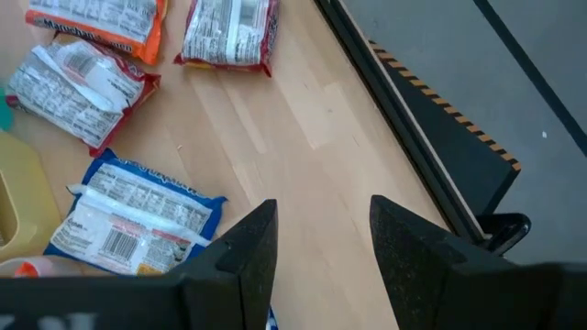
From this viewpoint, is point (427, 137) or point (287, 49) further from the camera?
point (427, 137)

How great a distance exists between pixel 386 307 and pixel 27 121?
0.46 metres

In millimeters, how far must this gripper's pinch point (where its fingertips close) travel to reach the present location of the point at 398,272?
35

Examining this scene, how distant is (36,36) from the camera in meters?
0.35

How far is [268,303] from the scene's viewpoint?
0.289 ft

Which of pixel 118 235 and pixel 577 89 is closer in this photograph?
pixel 118 235

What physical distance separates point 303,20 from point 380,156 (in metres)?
0.21

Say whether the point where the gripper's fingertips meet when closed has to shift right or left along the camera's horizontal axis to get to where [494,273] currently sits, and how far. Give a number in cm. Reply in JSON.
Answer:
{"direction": "right", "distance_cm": 2.3}

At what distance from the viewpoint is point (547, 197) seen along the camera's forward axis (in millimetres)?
1320

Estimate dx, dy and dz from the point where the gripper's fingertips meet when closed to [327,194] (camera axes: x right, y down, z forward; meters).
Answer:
(0.031, 0.018, 0.239)

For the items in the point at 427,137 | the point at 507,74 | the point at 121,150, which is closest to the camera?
the point at 121,150

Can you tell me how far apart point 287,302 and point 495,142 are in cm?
141.1

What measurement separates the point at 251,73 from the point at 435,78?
126.8 centimetres

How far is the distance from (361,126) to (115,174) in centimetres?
28.2

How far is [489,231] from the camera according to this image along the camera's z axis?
1.137 feet

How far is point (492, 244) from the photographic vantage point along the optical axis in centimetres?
32.5

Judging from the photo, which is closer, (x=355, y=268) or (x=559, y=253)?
(x=355, y=268)

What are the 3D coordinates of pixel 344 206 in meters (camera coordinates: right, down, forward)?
(0.061, 0.050, 0.348)

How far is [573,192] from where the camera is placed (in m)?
1.34

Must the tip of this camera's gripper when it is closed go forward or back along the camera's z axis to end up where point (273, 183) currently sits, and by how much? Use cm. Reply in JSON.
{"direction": "forward", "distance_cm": 23.6}

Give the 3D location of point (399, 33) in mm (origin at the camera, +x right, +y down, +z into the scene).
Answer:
(512, -625, 1414)

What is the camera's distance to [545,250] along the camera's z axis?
4.152 feet

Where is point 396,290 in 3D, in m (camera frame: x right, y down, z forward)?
(0.029, 0.036, 0.083)

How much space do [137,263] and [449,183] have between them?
1.146 feet

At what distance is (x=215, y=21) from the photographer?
34.5 cm

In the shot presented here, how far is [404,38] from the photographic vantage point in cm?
141.0

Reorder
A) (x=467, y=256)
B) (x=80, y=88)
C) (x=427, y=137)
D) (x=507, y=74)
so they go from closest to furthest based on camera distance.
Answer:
(x=467, y=256) < (x=80, y=88) < (x=427, y=137) < (x=507, y=74)
